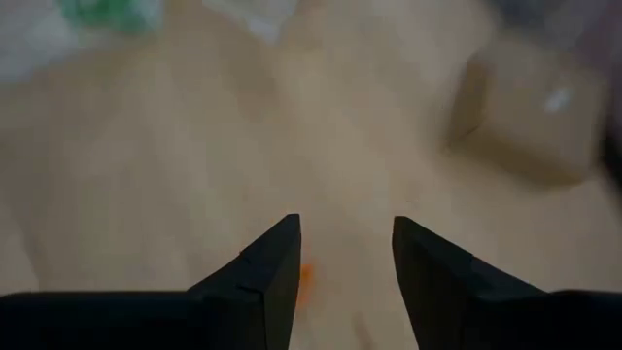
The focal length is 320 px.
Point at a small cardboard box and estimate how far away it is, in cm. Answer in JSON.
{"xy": [530, 105], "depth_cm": 26.3}
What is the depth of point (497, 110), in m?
0.254
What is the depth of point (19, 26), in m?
0.242
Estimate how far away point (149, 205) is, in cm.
23.0
